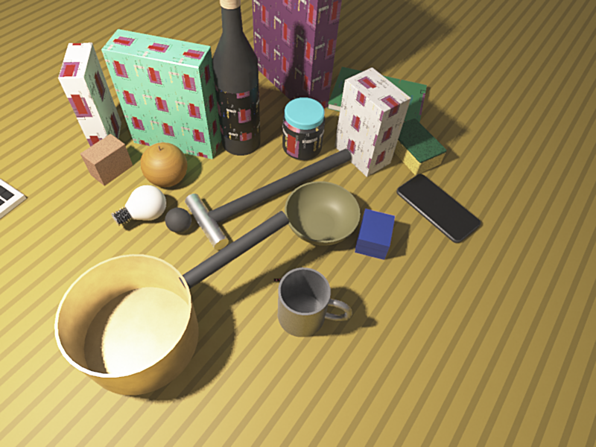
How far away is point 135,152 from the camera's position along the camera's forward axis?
872 mm

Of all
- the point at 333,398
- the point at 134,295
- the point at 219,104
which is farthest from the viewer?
the point at 219,104

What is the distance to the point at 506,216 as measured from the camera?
32.52 inches

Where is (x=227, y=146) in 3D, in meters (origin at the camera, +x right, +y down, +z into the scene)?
(-0.135, -0.148, 0.870)

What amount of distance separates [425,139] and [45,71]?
825 mm

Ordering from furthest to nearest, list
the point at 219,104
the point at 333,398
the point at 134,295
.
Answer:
the point at 219,104 > the point at 134,295 > the point at 333,398

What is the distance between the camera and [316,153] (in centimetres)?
87.4

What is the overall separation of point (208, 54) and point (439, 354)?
1.925 feet

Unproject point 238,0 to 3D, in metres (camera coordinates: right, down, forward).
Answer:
(-0.086, -0.322, 0.655)

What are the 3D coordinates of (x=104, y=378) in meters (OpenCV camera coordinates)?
(-0.232, 0.186, 0.545)

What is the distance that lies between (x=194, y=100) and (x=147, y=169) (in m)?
0.142

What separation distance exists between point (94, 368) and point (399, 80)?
0.822 m

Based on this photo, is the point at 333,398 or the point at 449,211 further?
the point at 449,211

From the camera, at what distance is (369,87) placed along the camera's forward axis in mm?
764

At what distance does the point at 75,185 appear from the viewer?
2.688 ft

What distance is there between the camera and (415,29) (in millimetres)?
1153

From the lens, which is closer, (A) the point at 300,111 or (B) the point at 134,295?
(B) the point at 134,295

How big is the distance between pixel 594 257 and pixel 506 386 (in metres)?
0.307

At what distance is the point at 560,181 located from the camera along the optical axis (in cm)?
88.1

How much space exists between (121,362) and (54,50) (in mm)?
775

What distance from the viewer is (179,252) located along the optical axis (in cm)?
75.1

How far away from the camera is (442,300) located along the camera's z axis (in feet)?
2.374

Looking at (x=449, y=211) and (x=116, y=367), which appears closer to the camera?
(x=116, y=367)
